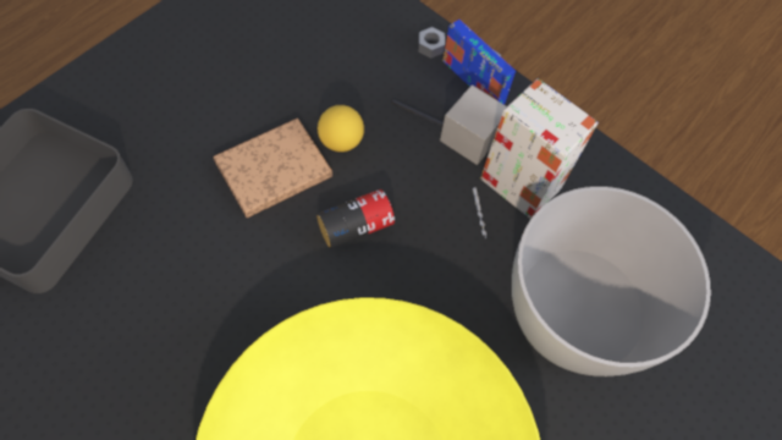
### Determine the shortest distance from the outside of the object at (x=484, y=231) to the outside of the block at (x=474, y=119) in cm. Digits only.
2.7

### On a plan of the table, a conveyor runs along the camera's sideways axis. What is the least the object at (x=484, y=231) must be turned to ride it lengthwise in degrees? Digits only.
82

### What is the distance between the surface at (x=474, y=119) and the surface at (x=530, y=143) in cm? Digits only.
8.8

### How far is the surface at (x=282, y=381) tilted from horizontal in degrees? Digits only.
43

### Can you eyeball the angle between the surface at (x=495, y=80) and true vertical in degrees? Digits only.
0

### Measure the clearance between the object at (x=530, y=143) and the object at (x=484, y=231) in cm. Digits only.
1.2

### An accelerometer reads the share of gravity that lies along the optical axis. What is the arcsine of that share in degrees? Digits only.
64

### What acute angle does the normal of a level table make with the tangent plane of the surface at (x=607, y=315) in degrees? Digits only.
90

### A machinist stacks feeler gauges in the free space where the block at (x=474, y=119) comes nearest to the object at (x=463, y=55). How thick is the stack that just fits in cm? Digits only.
2.0

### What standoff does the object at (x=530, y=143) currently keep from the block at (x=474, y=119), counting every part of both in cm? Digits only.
1.2

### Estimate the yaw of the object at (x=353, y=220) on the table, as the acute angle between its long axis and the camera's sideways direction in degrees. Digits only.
25

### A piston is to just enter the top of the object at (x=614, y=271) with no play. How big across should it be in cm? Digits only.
14.0

